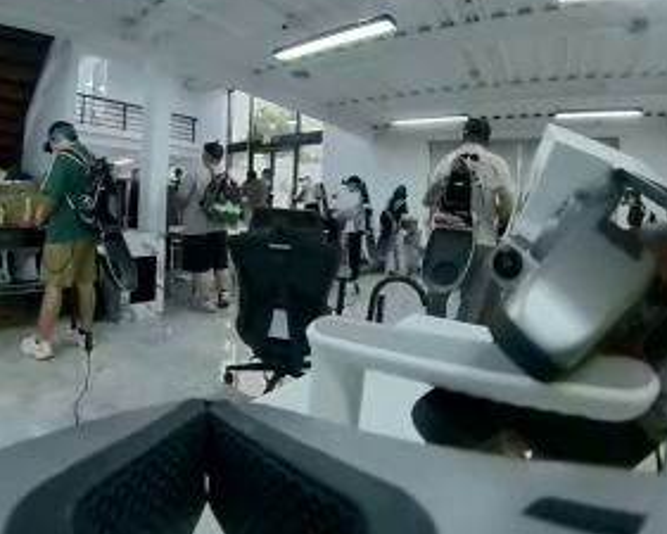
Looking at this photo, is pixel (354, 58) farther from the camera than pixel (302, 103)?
No

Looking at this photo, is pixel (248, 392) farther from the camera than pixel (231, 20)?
No

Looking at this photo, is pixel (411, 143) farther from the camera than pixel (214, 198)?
Yes

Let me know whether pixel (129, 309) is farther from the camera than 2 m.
Yes

